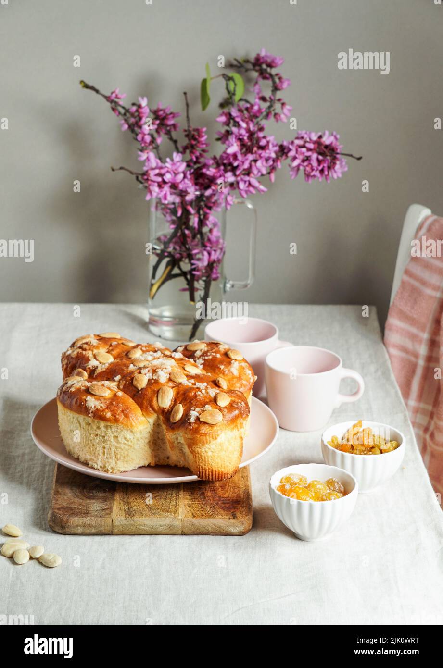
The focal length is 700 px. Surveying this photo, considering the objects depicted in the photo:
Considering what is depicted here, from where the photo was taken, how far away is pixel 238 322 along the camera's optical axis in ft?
4.00

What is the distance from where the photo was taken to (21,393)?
1176 millimetres

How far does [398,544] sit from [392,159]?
105 cm

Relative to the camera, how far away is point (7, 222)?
1.65m

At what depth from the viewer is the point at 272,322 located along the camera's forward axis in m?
1.51

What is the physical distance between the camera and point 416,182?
164cm

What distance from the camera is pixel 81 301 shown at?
68.0 inches

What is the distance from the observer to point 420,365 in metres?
1.34

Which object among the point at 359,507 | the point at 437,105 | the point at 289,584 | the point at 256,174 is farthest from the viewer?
the point at 437,105

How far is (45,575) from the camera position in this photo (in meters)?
0.75

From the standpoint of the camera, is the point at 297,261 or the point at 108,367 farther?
the point at 297,261

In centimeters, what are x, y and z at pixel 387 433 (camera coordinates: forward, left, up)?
(94, -22, -13)

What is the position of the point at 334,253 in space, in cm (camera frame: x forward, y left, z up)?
(169, -27, 19)

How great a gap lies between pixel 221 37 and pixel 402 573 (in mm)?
1201

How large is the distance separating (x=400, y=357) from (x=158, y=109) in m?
0.68

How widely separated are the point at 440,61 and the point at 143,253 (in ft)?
2.62

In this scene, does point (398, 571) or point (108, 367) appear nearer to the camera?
point (398, 571)

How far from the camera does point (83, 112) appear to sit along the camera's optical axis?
5.16 feet

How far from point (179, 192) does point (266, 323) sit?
291 mm

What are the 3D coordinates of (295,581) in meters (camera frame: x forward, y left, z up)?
(0.74, -0.08, -0.26)

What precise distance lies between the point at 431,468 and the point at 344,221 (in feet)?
2.14

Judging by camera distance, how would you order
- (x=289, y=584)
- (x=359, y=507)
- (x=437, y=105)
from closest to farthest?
(x=289, y=584) → (x=359, y=507) → (x=437, y=105)
